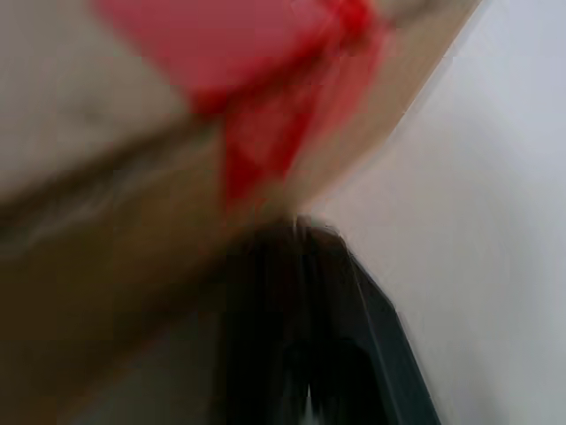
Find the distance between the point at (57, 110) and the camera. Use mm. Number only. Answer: 66
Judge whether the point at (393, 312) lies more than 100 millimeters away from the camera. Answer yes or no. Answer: no
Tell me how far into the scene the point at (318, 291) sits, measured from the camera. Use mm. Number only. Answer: 65
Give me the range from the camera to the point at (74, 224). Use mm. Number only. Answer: 63
